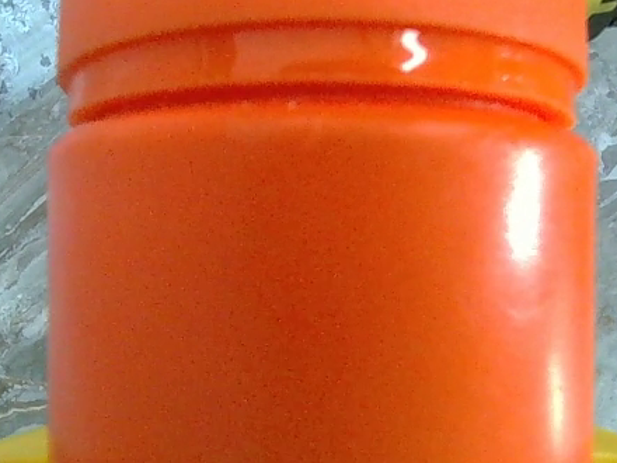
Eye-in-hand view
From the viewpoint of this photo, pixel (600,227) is 36.9 cm away.
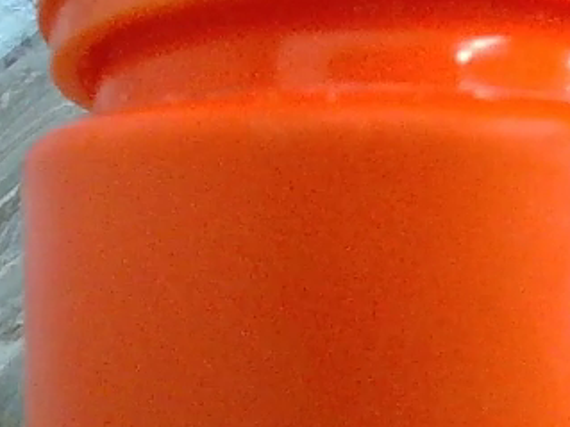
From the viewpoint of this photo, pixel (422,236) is 4.3 cm away.
